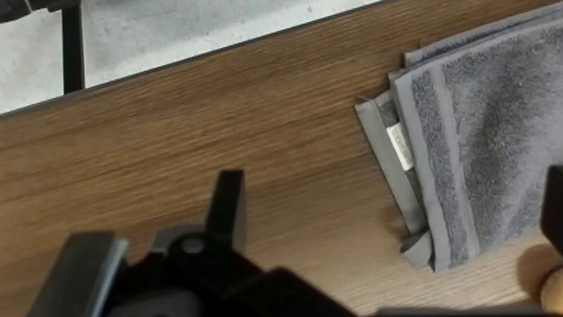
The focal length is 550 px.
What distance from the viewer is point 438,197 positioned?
429mm

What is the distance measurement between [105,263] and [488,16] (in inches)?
14.54

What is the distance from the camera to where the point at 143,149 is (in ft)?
1.355

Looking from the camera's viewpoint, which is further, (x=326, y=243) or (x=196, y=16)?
(x=196, y=16)

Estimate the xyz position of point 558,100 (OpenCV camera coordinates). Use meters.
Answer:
(0.196, -0.041, 0.380)

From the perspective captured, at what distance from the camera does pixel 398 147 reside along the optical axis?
1.395 feet

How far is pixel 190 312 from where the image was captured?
11.3 centimetres

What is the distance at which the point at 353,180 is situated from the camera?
1.440ft

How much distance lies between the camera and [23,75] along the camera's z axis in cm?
112.1

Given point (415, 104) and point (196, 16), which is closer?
point (415, 104)

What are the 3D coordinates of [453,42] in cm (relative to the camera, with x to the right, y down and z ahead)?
(12.9, -8.7, 40.3)

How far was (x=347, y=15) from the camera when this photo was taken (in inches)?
15.55

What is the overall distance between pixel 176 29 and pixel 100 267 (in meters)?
1.045

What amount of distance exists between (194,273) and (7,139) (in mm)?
345

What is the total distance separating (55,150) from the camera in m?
0.407

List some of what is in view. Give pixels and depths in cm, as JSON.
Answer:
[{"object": "towel", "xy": [523, 111], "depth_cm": 39.7}, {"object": "table", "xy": [146, 149], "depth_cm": 41.4}]

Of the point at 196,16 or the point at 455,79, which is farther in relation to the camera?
the point at 196,16

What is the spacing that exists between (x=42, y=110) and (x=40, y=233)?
96 millimetres
